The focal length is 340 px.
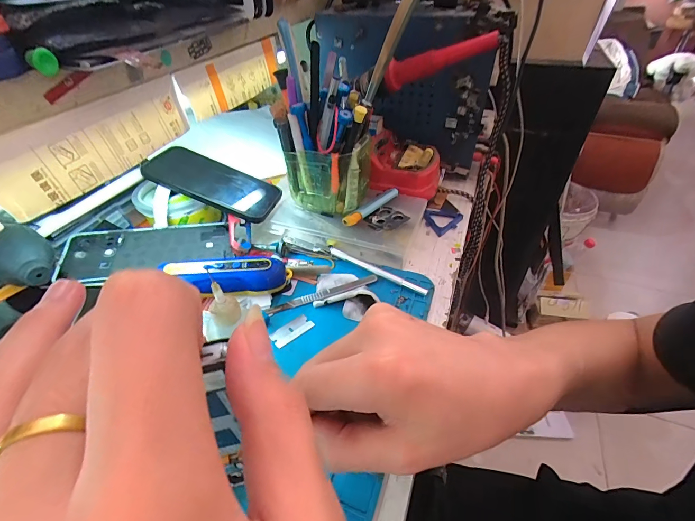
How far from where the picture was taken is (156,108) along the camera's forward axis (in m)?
0.269

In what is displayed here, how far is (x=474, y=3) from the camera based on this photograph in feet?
1.372

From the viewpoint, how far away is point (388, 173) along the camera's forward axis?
1.398 feet

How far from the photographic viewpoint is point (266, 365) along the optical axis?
0.108 metres

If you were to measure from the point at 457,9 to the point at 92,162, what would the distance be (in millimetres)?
413

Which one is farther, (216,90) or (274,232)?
(274,232)

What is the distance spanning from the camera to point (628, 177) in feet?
5.968

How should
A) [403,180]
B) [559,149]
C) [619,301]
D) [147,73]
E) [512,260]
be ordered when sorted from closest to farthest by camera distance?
[147,73]
[403,180]
[559,149]
[512,260]
[619,301]

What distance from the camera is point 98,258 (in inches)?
13.20

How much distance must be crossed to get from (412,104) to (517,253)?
2.137 ft

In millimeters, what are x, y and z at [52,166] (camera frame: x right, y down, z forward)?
(-181, -57, 210)

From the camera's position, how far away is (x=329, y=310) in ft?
1.080

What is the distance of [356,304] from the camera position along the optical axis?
0.327 m

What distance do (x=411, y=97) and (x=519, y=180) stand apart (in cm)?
47.4

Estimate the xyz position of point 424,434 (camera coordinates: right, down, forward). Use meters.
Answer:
(0.037, 0.083, 0.163)

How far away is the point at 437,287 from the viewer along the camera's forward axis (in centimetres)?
35.5

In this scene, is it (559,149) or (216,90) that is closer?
(216,90)

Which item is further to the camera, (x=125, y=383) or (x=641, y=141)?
(x=641, y=141)

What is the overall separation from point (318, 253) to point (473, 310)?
77.6cm

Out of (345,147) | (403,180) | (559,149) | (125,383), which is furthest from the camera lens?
(559,149)

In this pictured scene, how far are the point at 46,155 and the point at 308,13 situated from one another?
1.088ft

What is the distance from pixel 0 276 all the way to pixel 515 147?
0.803 m

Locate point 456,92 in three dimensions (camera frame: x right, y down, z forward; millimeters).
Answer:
(143, -221, 450)
